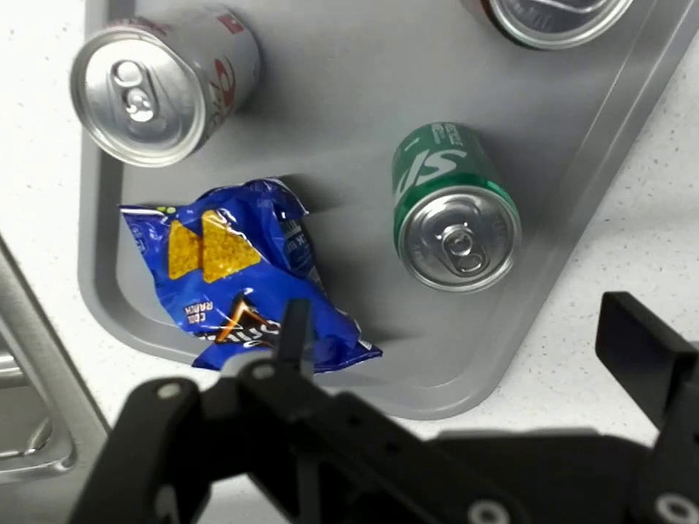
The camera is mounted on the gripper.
Q: Guess how far pixel (287, 108) is from the lens. (in cm) Answer in a sentence.
A: The camera is 31.3 centimeters from pixel (287, 108).
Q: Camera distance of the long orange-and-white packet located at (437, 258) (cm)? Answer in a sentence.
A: The camera can't see the long orange-and-white packet from here.
Q: Looking at this photo, what's the depth of the packet located at (263, 284) (cm)? Answer in a sentence.
A: It's about 31.6 centimeters away.
